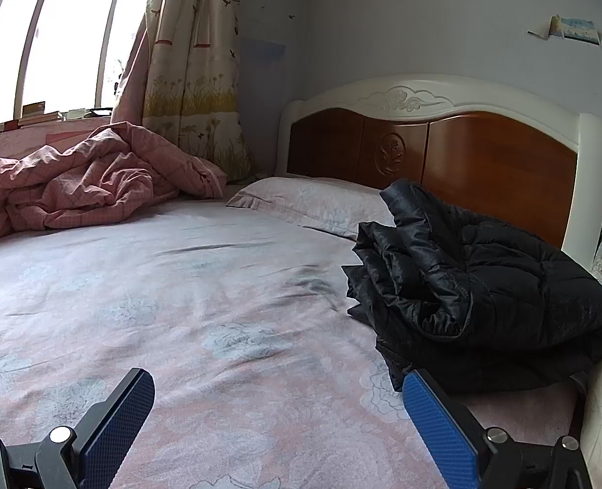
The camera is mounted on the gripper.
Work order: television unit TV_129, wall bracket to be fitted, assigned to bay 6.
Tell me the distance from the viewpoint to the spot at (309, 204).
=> 748 mm
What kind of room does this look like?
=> A bedroom.
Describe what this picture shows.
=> A folded black padded garment and a rumpled pink quilt lie on a bed with a carved brown and white headboard, near a curtained window, with an open gripper in the foreground.
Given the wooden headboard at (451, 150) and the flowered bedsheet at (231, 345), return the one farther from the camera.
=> The wooden headboard
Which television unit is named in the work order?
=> The work order names television unit TV_129.
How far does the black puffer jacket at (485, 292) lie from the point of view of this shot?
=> 175 mm
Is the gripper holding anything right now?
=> No, its jaws are open and there is nothing between them.
